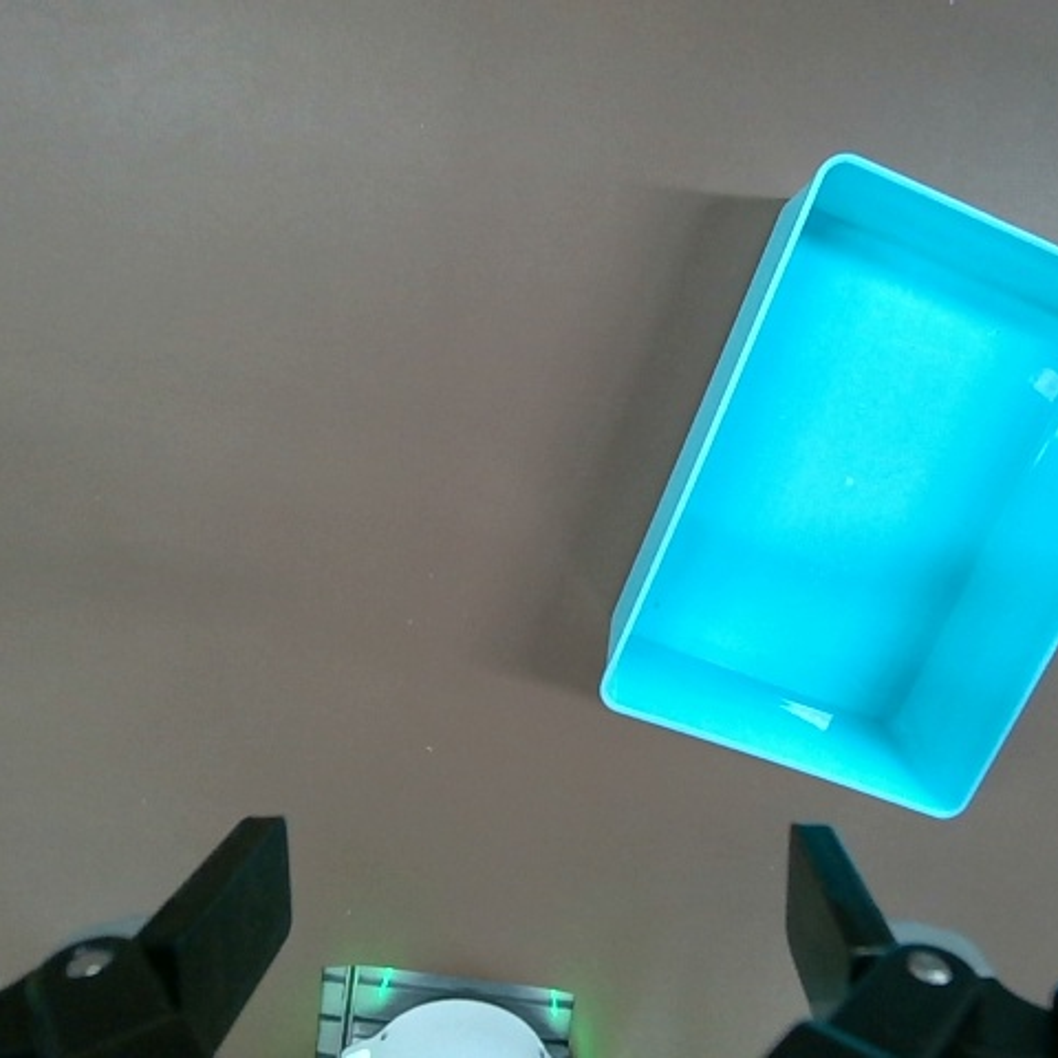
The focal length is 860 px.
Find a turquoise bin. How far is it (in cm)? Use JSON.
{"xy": [942, 413], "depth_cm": 55.0}
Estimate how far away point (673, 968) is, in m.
0.665
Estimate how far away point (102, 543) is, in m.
0.556
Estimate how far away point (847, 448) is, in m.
0.555
